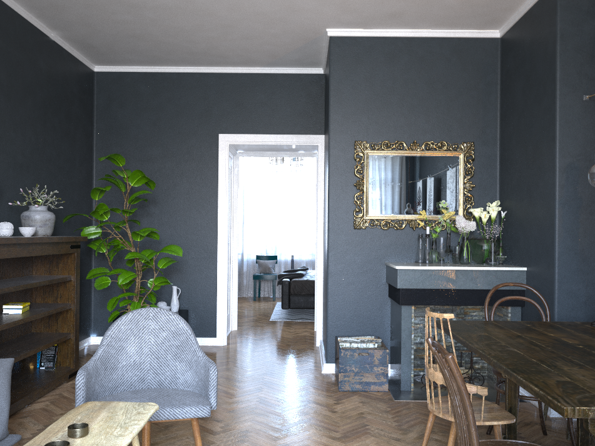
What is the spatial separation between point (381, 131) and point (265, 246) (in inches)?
235

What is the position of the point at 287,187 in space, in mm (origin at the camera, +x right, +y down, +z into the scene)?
(-189, -675, 10532)

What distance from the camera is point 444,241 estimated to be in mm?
4607

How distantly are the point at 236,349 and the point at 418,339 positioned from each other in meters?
1.96

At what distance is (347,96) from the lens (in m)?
4.88

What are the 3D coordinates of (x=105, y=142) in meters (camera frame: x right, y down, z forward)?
(-2.08, -0.87, 6.05)

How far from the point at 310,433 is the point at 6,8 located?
12.6 feet

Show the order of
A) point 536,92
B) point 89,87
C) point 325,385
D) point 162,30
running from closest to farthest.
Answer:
point 536,92
point 325,385
point 162,30
point 89,87

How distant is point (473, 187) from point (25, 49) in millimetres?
3939

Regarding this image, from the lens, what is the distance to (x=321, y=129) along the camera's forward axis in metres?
6.02

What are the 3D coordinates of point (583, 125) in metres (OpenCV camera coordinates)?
(1.94, -0.66, 3.75)

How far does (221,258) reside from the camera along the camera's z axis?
235 inches

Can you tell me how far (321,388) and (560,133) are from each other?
255 centimetres

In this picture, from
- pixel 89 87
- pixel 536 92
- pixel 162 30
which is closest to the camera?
pixel 536 92

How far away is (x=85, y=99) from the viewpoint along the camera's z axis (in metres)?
5.82

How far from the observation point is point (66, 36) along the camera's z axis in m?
5.14

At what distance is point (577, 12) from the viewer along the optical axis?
12.3ft

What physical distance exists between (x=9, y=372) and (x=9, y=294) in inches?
71.4

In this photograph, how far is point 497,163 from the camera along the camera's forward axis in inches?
191

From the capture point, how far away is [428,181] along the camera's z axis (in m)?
4.83

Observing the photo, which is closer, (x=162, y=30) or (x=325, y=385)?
(x=325, y=385)

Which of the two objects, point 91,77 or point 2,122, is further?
point 91,77

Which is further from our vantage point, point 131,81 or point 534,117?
point 131,81
